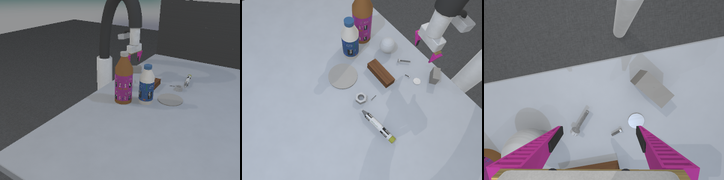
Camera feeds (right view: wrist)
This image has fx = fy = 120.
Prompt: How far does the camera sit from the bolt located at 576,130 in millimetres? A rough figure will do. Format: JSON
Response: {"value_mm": 188}

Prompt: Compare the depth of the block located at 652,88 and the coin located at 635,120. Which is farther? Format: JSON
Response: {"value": "coin"}

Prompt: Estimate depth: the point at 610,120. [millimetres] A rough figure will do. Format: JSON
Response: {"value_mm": 192}

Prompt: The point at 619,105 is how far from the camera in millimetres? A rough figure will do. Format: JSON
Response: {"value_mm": 186}

